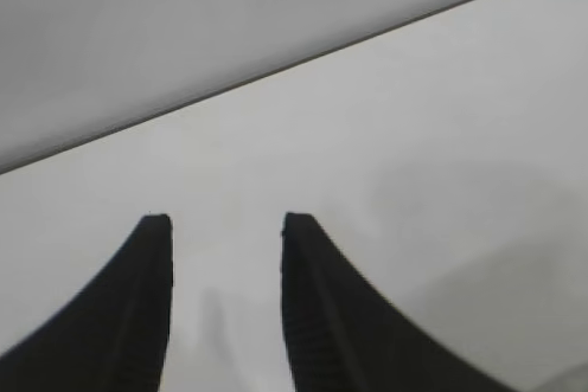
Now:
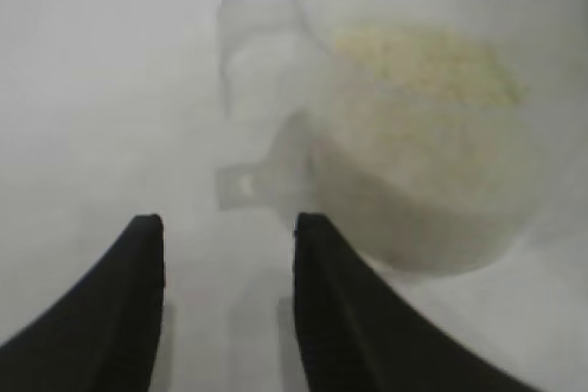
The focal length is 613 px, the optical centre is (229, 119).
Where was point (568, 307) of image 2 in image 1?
out of view
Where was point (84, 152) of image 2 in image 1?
out of view
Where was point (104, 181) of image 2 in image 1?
out of view
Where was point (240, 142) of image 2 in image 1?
out of view
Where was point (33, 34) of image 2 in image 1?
out of view
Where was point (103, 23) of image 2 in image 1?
out of view
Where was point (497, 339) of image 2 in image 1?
out of view
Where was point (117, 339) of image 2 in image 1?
on the gripper
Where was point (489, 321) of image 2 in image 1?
out of view
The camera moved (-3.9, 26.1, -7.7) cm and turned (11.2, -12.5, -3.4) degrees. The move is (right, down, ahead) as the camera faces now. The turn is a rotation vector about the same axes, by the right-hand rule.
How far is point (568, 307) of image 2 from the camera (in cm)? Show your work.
Same point in image 1: out of view, so can't triangulate
Estimated depth ~ 15.0 cm
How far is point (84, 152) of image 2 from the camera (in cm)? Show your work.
Same point in image 1: out of view, so can't triangulate
Estimated depth ~ 20.4 cm
